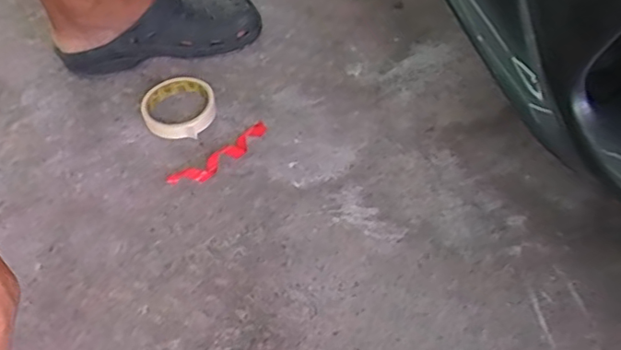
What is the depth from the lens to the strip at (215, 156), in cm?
65.9
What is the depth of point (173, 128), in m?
0.697
